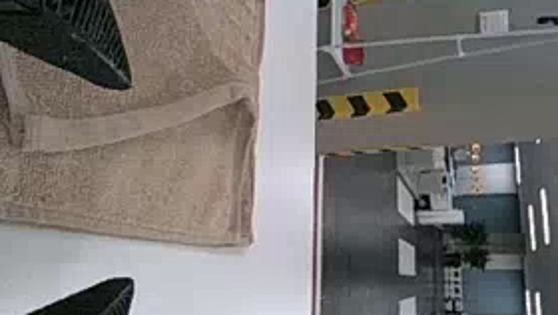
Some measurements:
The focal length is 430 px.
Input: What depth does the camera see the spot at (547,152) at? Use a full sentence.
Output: The distance between the lens and the spot at (547,152) is 8.84 metres.
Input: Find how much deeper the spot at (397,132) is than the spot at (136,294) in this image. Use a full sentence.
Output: Taking the spot at (136,294) as the reference, the spot at (397,132) is farther away by 2.24 metres.
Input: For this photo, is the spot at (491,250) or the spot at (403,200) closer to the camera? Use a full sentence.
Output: Out of the spot at (491,250) and the spot at (403,200), closest to the camera is the spot at (403,200).
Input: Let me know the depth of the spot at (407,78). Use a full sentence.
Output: The range from the camera to the spot at (407,78) is 2.14 metres.
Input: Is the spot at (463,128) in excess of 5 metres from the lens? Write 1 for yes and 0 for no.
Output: 0
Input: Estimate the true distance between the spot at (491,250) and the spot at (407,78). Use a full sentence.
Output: The spot at (491,250) and the spot at (407,78) sit about 13.26 metres from each other.
